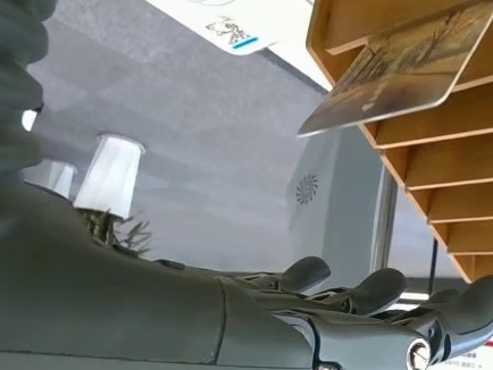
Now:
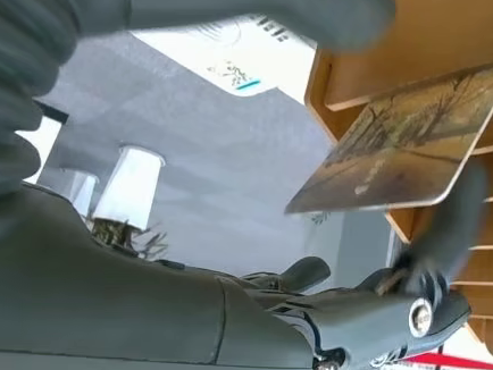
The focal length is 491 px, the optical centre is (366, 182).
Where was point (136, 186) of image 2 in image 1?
[116, 175]
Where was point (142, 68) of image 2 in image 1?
[119, 53]
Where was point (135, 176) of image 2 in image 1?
[115, 165]
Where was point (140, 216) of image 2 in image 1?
[121, 205]
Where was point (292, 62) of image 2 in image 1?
[289, 18]
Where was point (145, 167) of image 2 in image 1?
[125, 155]
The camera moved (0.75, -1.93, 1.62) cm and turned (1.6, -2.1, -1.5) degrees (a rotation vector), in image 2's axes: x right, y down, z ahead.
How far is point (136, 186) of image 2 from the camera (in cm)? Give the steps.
In image 1: (116, 175)
Lens distortion: small
Without the rotation = (116, 175) rotated by (-1.6, 2.1, 1.5) degrees = (138, 183)
Parallax in y = 183 - 186 = -3 px, too small to triangulate
Depth: about 265.3 cm
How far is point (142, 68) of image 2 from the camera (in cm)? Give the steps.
In image 1: (119, 53)
Lens distortion: small
Without the rotation = (119, 53) rotated by (-1.6, 2.1, 1.5) degrees = (146, 64)
Parallax in x = 146 - 142 = 4 px, too small to triangulate
Depth: about 186.4 cm
